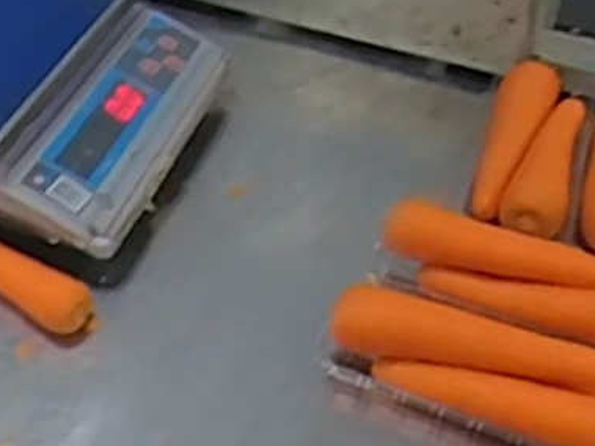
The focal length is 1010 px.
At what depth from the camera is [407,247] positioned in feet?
2.523

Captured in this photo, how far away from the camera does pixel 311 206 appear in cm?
88.0

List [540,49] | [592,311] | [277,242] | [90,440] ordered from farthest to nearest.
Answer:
1. [540,49]
2. [277,242]
3. [592,311]
4. [90,440]

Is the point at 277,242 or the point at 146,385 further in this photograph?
the point at 277,242

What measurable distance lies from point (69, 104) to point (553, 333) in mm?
407

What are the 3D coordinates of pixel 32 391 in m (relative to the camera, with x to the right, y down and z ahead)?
(-0.182, 0.116, 0.681)

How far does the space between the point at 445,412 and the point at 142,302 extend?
232mm

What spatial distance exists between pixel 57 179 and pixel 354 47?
0.408 metres

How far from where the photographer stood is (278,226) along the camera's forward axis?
0.847 metres

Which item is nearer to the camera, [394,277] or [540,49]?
[394,277]

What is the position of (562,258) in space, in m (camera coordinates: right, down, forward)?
(0.193, 0.026, 0.763)

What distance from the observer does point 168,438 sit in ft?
2.196

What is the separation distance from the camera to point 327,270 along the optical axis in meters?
0.821

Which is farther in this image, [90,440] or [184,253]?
[184,253]

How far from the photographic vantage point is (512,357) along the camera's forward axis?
0.690m

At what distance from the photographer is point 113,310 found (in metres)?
0.743

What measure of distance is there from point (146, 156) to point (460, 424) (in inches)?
12.69

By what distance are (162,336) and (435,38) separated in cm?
45.3

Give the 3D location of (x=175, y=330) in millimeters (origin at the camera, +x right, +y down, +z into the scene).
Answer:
(-91, 79, 740)

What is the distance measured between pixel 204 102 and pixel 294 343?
0.816 ft

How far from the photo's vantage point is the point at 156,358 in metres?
0.718

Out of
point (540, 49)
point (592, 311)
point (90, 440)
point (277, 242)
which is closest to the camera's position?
point (90, 440)

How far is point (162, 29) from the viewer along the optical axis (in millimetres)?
928
